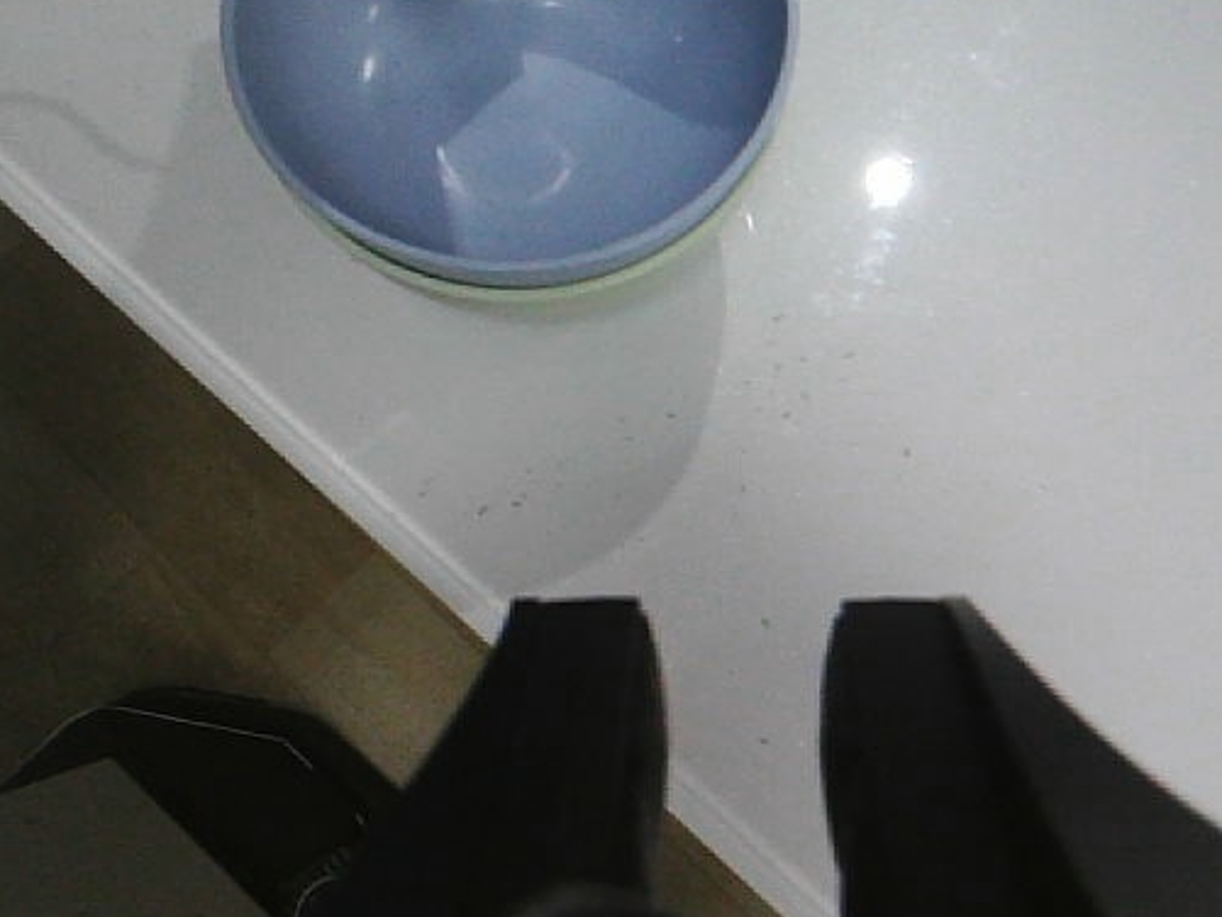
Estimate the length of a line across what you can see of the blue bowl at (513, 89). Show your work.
Physical size ≈ 13.3 cm
Opposite edges: (225, 48), (789, 48)
Apparent size = 789 - 225 = 564 px
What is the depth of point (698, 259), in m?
0.354
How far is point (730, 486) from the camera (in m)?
0.327
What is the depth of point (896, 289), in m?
0.353
